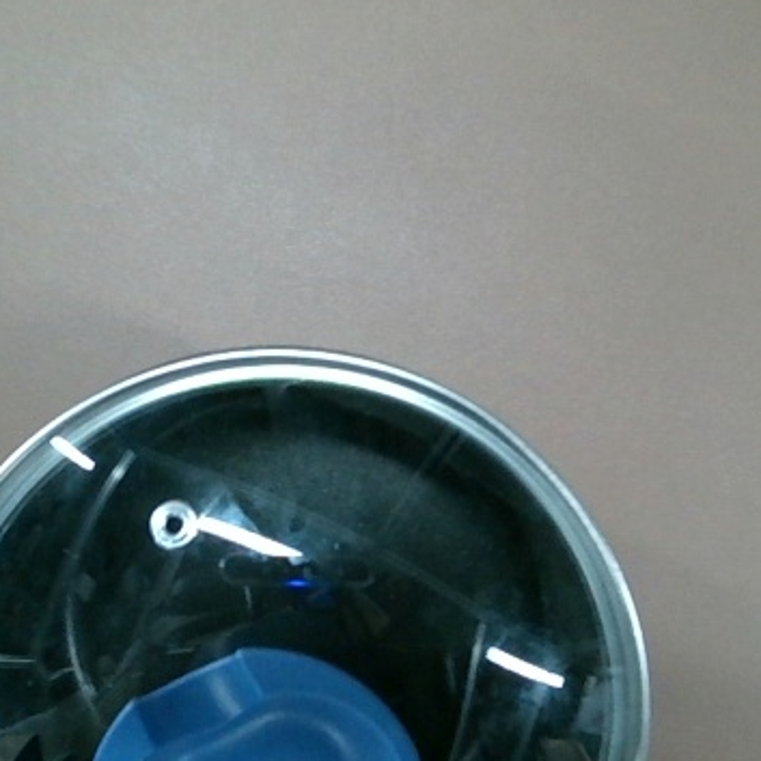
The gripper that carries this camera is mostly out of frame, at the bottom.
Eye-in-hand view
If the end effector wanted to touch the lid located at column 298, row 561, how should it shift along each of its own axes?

left: 1 millimetre, up: 31 millimetres and forward: 32 millimetres

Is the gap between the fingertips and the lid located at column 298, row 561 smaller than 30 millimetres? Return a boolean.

false

